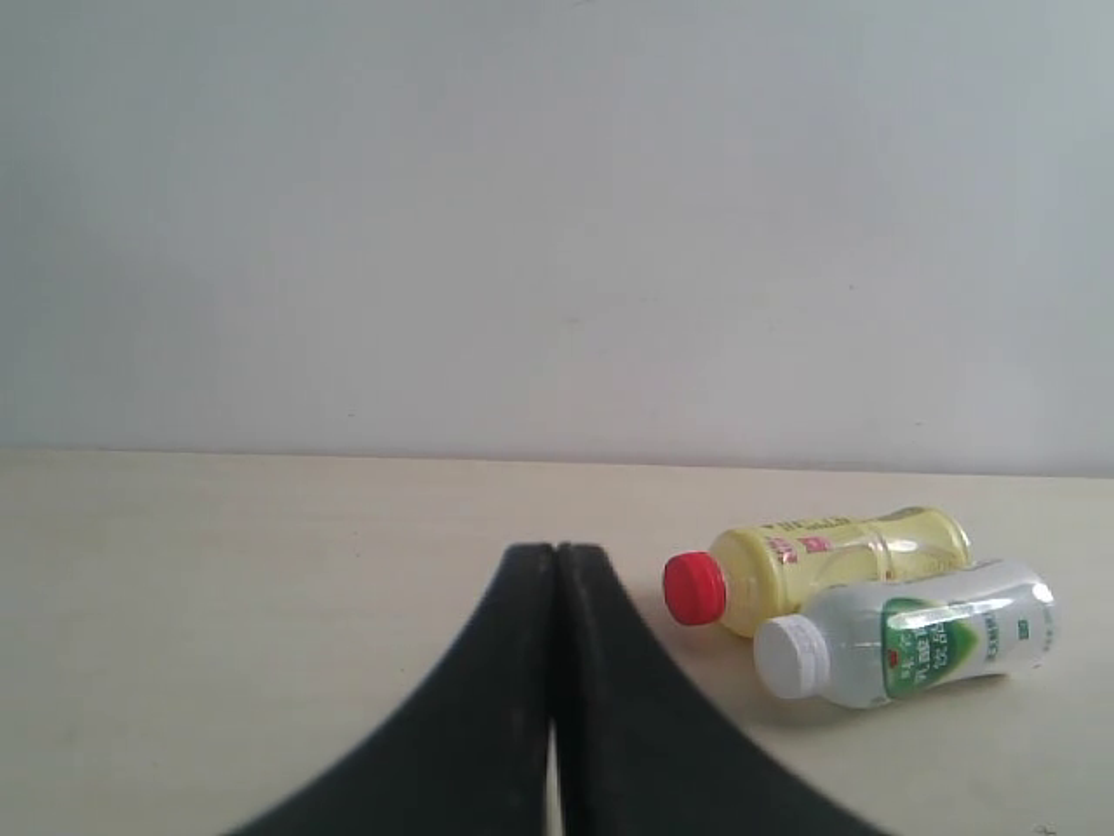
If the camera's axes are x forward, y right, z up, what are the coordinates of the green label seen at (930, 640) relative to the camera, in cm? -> (44.7, 19.5, -13.5)
